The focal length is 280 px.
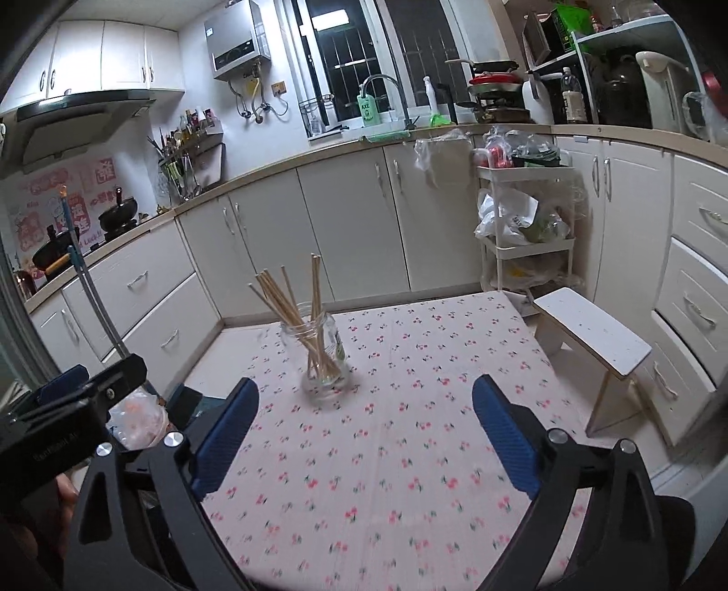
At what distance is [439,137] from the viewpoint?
0.93 meters

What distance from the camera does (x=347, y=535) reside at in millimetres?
216

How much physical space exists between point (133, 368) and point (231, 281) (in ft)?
4.75

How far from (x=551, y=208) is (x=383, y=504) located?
105.5cm

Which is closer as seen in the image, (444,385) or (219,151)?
(444,385)

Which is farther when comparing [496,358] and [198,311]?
[198,311]

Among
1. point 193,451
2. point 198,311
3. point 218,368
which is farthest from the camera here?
point 198,311

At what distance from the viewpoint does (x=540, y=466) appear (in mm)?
63

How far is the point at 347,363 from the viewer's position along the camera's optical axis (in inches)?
18.12

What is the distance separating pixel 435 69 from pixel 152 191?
2.15m

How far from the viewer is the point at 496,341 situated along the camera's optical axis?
418mm

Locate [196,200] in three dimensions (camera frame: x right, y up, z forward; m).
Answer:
(-0.871, 0.533, 1.175)

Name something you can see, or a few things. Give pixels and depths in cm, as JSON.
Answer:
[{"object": "white stool", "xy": [592, 337], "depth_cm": 54.8}]

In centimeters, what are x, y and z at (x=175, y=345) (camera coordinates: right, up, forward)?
(-96.9, -20.9, 117.4)

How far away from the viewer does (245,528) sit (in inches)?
8.91

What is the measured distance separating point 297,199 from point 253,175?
0.815 ft

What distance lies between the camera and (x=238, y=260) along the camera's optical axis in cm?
133.8

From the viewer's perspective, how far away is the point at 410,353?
44.8 cm
